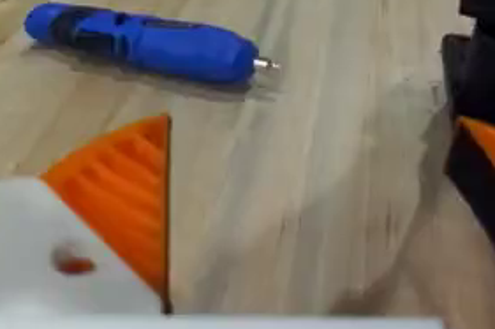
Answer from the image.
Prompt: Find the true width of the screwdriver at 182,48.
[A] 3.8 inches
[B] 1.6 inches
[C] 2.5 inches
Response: [B]

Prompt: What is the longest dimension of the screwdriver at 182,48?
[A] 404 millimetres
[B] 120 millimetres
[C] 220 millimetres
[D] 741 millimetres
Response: [C]

